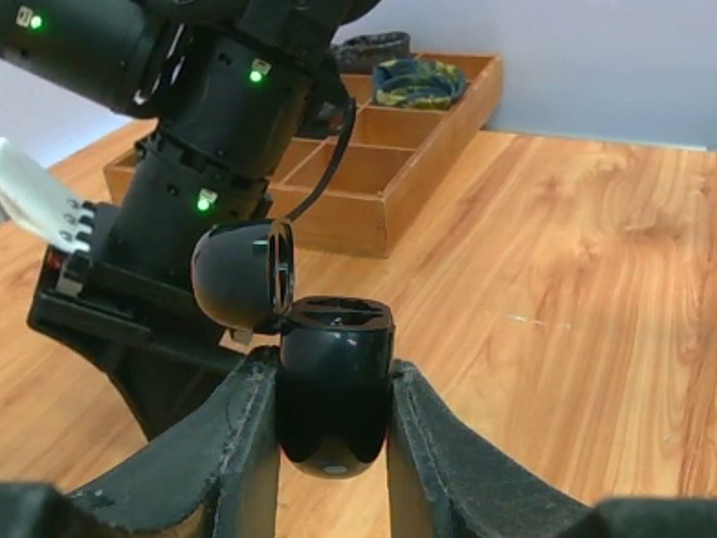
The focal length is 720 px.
the point at (688, 158) camera distance	0.635 m
depth reading for the point at (503, 298)	0.483 m
closer: the point at (453, 116) or the point at (226, 392)	the point at (226, 392)
the point at (395, 369) vs the point at (697, 57) closest	the point at (395, 369)
dist the point at (688, 158) to the point at (503, 298)	0.272 m
lens-to-point at (191, 195) distance	0.289 m
distance from the point at (191, 195) to the point at (395, 369)	0.180 m
